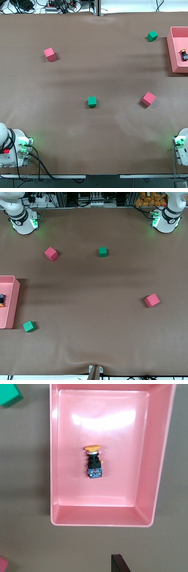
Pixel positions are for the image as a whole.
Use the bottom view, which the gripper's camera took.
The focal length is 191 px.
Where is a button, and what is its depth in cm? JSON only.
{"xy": [93, 461], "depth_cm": 47.4}
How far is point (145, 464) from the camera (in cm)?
47.8
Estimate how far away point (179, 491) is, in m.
0.523
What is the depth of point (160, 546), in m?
0.574
